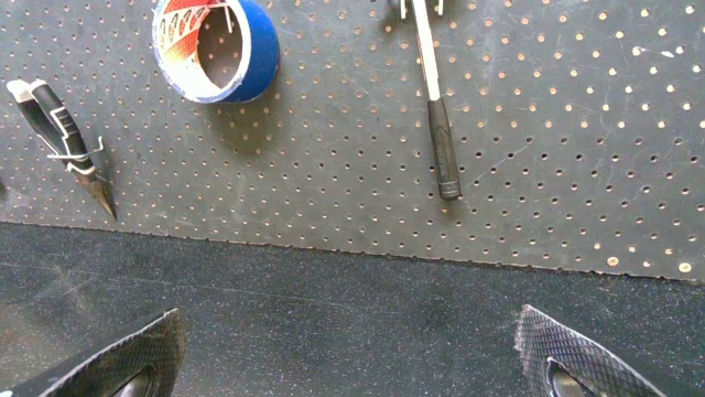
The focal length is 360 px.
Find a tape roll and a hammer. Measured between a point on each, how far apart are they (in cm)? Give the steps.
Tape roll: at (182, 40), depth ≈ 31.3 cm
Hammer: at (442, 138), depth ≈ 30.8 cm
Offset in the image plane ≈ 24.1 cm
Depth offset = 31.3 − 30.8 = 0.5 cm
Total distance = √(offset in the image plane² + depth offset²) = √(24.1² + 0.5²) = 24.1 cm
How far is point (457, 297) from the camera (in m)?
0.309
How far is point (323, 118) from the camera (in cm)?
33.2
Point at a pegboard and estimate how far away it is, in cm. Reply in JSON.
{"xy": [294, 169], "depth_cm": 35.7}
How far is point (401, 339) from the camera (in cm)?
27.7
